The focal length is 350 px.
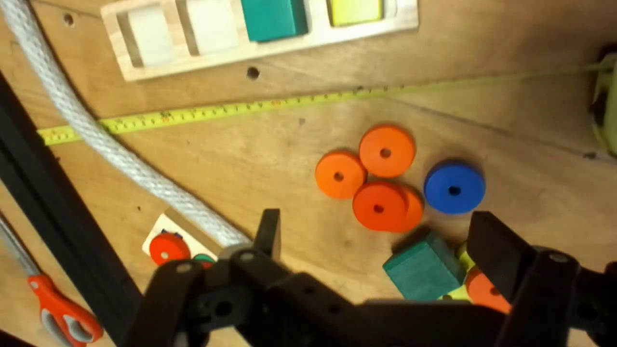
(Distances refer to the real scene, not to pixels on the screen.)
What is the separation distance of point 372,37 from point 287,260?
0.627 feet

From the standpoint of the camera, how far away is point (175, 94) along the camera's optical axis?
277 millimetres

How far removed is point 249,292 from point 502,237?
9.5 cm

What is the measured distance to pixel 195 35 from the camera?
248mm

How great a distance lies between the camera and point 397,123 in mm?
237

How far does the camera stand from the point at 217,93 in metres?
0.266

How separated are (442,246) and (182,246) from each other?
0.219 m

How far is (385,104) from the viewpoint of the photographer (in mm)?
234

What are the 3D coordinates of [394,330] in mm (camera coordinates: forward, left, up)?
(84, -20, -37)

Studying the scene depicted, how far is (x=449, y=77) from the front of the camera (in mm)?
218

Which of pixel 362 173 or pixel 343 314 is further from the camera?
pixel 362 173

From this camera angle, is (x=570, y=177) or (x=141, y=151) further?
(x=141, y=151)

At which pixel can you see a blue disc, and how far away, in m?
(454, 188), 0.234 m

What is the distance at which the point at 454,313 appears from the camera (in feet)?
0.302

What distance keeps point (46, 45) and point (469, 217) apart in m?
0.357

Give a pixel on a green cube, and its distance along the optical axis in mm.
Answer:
[423,269], 241 mm

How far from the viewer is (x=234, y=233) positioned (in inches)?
11.92

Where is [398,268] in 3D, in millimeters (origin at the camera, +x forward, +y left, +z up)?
(248, -62, -65)

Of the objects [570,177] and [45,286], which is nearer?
[570,177]

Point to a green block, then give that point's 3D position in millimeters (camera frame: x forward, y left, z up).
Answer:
(274, 19), at (209, 21, 92)
